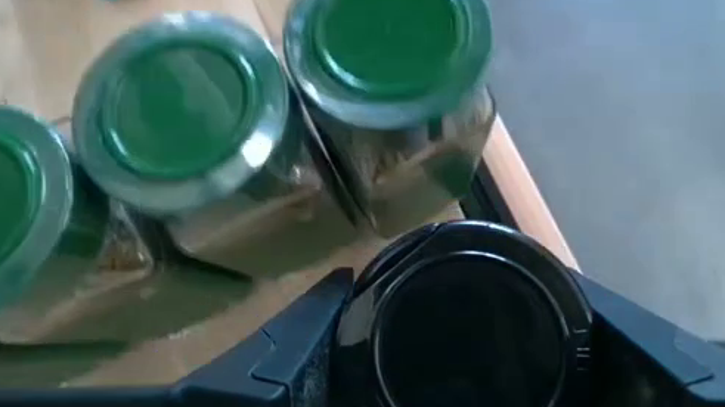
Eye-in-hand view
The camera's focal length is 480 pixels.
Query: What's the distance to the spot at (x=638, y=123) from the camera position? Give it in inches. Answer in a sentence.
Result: In camera coordinates, the spot at (x=638, y=123) has a depth of 42.2 inches.
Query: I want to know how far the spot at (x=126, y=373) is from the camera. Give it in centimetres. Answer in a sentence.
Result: The spot at (x=126, y=373) appears at a camera distance of 19.5 centimetres.
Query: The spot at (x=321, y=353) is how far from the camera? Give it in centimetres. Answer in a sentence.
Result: The estimated depth of the spot at (x=321, y=353) from the camera is 7.3 centimetres.
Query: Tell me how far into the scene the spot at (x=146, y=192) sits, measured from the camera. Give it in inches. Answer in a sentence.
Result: The distance from the camera to the spot at (x=146, y=192) is 3.8 inches.
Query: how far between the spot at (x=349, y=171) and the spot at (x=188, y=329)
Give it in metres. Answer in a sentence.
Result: The straight-line distance between the spot at (x=349, y=171) and the spot at (x=188, y=329) is 0.112 metres.
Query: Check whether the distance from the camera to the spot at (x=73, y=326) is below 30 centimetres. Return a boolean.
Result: true
